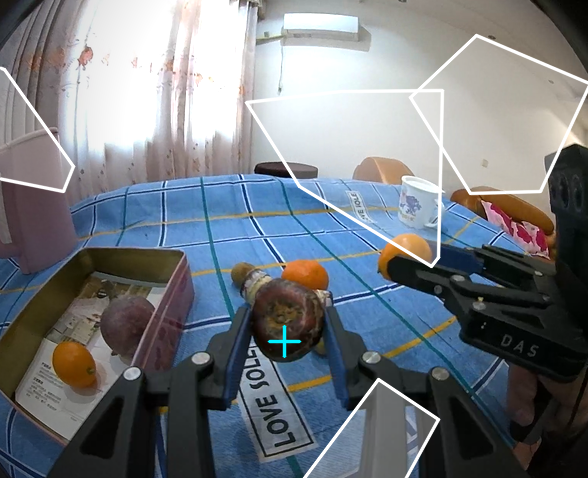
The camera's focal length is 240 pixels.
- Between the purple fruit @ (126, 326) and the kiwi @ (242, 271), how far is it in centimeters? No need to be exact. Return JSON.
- {"result_cm": 13}
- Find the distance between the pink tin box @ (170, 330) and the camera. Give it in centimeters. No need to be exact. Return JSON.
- {"result_cm": 15}
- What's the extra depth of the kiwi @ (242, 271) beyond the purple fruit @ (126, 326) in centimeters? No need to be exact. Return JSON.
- {"result_cm": 11}
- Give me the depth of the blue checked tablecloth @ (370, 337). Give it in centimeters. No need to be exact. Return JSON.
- {"result_cm": 19}
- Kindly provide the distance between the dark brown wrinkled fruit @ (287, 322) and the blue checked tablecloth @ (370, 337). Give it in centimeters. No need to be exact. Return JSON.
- {"result_cm": 12}
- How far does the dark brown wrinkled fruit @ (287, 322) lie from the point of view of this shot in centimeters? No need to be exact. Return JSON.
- {"result_cm": 10}
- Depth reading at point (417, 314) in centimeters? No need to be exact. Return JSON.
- {"result_cm": 22}
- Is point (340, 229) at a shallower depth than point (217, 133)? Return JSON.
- {"result": true}
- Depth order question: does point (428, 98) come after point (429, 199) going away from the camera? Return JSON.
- {"result": true}
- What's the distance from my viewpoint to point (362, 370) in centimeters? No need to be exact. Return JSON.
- {"result_cm": 7}
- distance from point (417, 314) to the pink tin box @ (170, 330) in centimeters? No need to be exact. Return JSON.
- {"result_cm": 24}
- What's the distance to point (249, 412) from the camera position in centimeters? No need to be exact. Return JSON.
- {"result_cm": 12}
